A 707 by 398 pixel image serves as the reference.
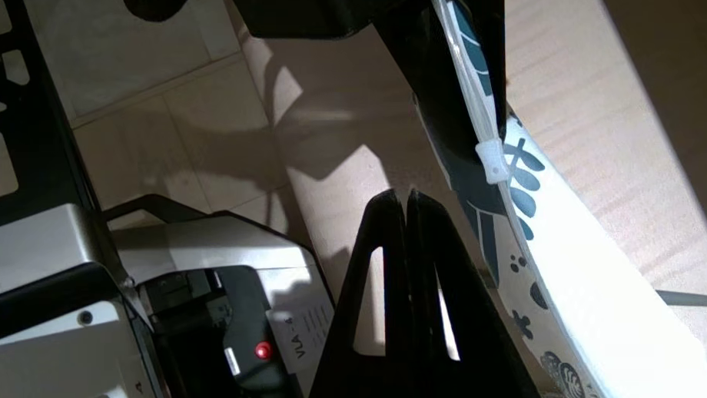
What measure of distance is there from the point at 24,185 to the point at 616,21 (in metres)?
0.464

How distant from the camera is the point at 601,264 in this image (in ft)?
0.561

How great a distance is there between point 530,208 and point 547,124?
140mm

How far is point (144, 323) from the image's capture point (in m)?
0.450

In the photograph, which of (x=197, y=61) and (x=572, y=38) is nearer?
(x=572, y=38)

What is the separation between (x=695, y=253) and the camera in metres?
0.275

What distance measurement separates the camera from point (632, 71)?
0.973 feet

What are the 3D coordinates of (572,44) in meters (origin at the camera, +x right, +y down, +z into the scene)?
(0.133, -0.093, 0.300)

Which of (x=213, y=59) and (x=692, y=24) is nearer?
(x=692, y=24)

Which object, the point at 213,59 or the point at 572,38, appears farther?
the point at 213,59

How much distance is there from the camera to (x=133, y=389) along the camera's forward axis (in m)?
0.373

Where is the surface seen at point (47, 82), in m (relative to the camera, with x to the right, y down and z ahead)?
(-0.275, -0.105, 0.452)

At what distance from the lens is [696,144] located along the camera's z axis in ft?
0.943

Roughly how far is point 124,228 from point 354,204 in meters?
0.677

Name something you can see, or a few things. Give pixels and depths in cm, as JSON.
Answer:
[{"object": "slider", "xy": [491, 160], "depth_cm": 14.3}]

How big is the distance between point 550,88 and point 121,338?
0.364 metres

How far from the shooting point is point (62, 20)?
47.84 inches

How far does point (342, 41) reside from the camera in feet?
0.983
